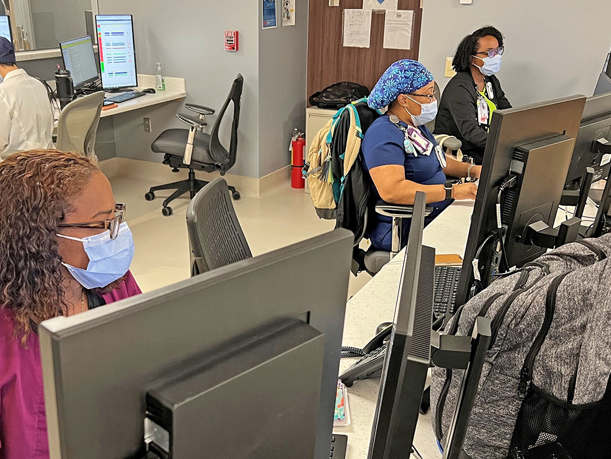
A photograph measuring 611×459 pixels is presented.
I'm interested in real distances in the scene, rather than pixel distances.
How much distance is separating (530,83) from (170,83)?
2.61 m

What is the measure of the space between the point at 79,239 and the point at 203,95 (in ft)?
12.6

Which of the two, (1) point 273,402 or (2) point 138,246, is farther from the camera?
(2) point 138,246

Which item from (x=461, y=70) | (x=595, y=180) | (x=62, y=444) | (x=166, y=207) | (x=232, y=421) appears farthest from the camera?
(x=166, y=207)

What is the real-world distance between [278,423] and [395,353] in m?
0.16

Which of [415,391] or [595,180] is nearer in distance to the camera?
[415,391]

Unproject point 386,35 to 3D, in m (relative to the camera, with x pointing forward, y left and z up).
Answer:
(4.89, -0.62, 1.50)

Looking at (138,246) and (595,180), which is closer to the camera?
(595,180)

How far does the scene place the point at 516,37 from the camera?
3.91m

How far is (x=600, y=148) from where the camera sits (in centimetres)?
188

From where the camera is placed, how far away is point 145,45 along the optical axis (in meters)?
4.87

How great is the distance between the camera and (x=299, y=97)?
5.21 metres

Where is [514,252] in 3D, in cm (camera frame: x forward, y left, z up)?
(152, -49, -5)

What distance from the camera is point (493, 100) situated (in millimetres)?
3687

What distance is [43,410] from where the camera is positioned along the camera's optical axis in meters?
1.07

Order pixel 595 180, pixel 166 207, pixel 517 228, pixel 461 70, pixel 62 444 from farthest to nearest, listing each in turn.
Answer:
1. pixel 166 207
2. pixel 461 70
3. pixel 595 180
4. pixel 517 228
5. pixel 62 444

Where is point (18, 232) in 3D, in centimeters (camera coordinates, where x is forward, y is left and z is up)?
(103, 48, -1)

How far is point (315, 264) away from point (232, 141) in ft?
12.7

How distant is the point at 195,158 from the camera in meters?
4.44

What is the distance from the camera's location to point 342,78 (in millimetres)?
5144

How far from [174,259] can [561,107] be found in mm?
2689

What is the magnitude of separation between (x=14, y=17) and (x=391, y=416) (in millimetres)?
4621

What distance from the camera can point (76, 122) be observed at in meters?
3.38
